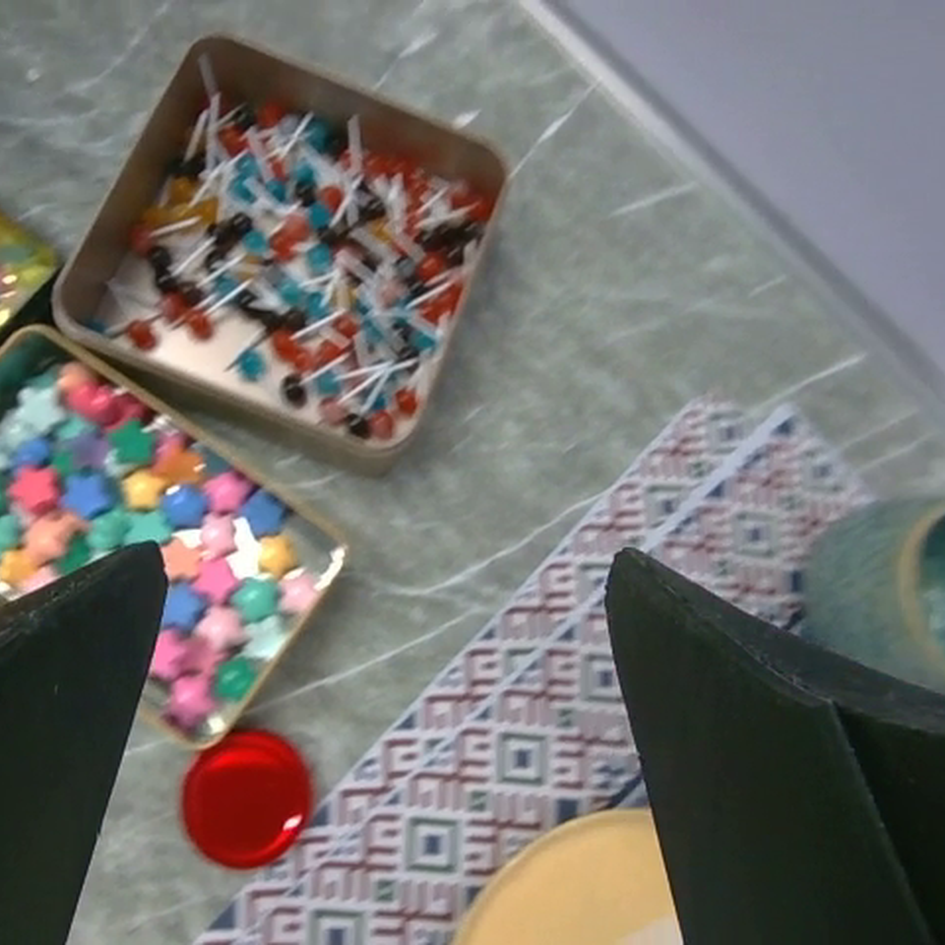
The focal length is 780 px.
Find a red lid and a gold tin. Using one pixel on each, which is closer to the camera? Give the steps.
Red lid: at (245, 788), depth ≈ 36.8 cm
Gold tin: at (319, 89), depth ≈ 42.0 cm
Depths: 36.8 < 42.0
Closer: red lid
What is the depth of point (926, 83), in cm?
37.5
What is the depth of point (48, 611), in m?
0.108
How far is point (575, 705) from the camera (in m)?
0.409
